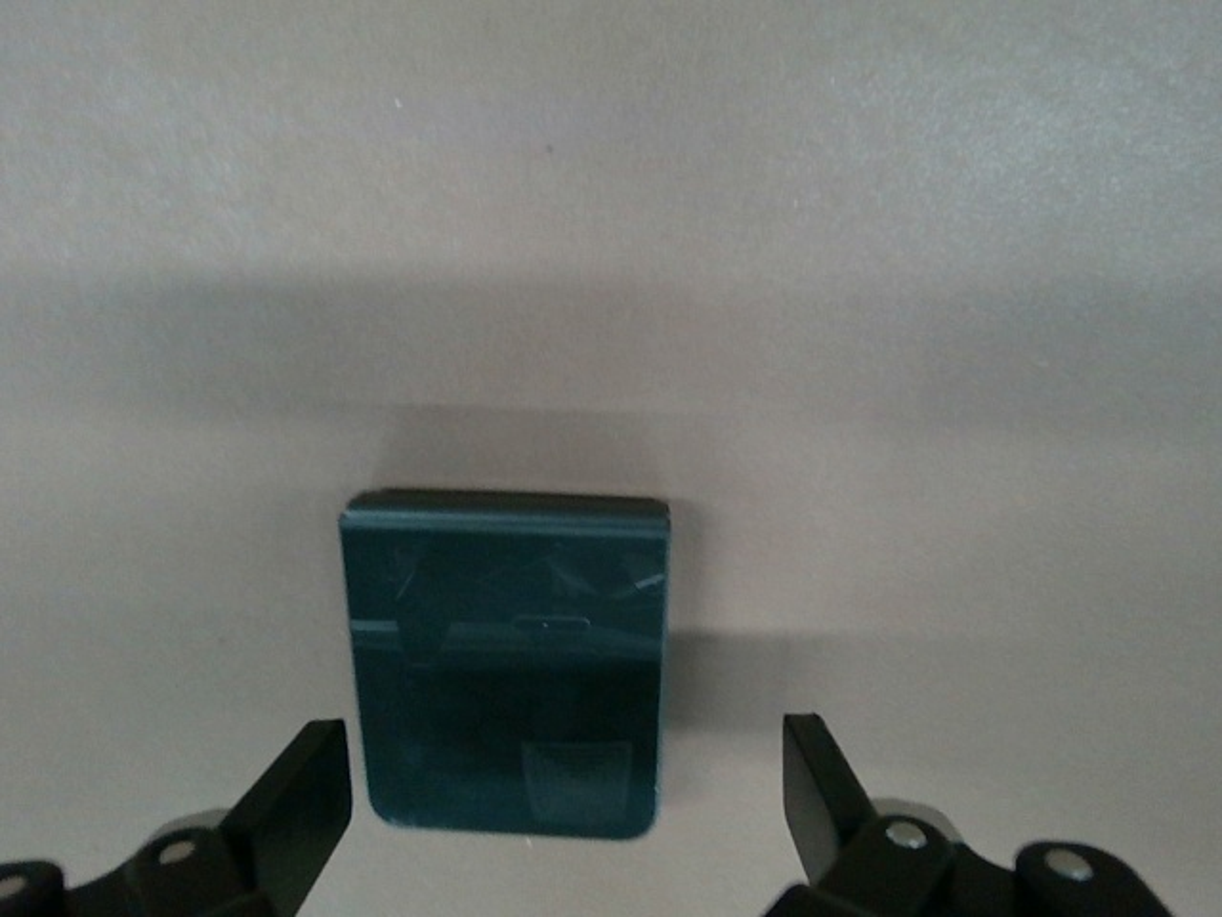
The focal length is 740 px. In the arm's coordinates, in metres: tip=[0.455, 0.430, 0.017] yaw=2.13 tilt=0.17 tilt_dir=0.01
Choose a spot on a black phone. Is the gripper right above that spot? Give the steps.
Black phone: at (506, 648)
Where the gripper would land: (568, 724)
Error right in the picture: about -0.012 m
Error up in the picture: about 0.020 m
Picture right, in the arm's axes = (cos(yaw), sin(yaw)) = (cos(2.13), sin(2.13)) = (-0.531, 0.848)
Picture up, in the arm's axes = (-sin(yaw), cos(yaw)) = (-0.848, -0.531)
Move = error right * picture right + error up * picture up = -0.012 * (-0.531, 0.848) + 0.020 * (-0.848, -0.531) = (-0.011, -0.021) m
New position = tip + move = (0.455, 0.430) + (-0.011, -0.021) = (0.444, 0.409) m
Length of the move = sqrt((-0.011)^2 + (-0.021)^2) = 0.024 m
Lined up (within 0.02 m)? 0.024 >= 0.02, so no
